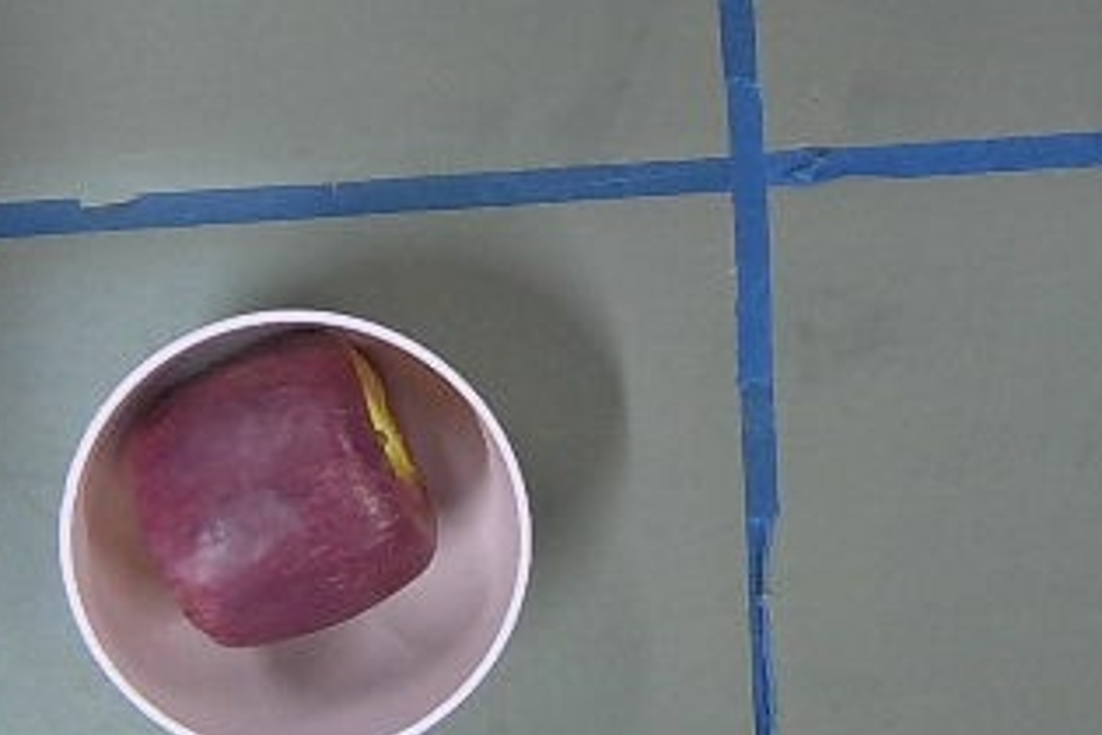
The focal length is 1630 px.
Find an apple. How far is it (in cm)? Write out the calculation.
Position in the image: (278, 484)
Edges: (222, 366), (331, 624)
Apparent span = sqrt((331 - 222)^2 + (624 - 366)^2) = 280 px
True span: about 7.2 cm
Depth = focal length * true span / apparent span = 1630 * 7.2 / 280 = 41.9 cm
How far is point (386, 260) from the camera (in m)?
0.466
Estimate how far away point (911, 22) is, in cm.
46.4
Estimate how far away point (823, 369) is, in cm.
47.3
